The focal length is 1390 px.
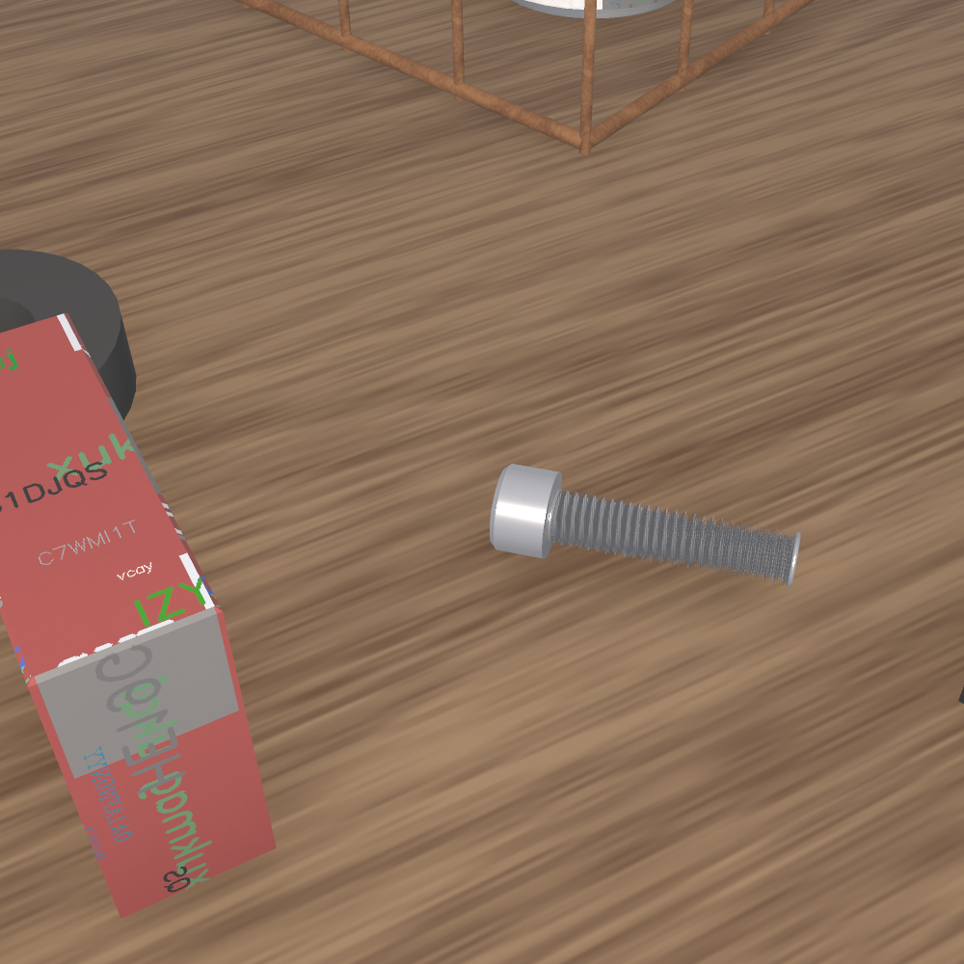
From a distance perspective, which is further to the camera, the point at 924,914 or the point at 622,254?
the point at 622,254

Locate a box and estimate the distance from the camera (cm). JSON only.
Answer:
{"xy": [119, 632], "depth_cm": 19.9}

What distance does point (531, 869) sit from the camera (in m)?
0.245

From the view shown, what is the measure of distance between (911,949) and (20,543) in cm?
15.9

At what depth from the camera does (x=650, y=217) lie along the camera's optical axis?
15.29 inches

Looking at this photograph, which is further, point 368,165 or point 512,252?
point 368,165

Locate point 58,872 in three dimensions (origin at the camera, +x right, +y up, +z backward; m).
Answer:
(-0.075, -0.069, -0.246)

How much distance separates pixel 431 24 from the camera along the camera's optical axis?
0.472 m

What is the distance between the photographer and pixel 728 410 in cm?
33.1

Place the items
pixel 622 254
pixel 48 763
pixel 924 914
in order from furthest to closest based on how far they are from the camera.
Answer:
pixel 622 254
pixel 48 763
pixel 924 914

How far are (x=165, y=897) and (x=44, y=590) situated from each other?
6.7cm

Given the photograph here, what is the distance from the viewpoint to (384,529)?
0.305m

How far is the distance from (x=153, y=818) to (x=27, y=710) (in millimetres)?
59

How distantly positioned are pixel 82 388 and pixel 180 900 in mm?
90

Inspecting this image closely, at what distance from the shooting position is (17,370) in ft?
0.790

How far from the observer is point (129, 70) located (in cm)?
45.3

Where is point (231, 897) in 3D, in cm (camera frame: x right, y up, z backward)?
(-4.4, -7.2, -24.3)

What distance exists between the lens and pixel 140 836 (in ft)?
0.745
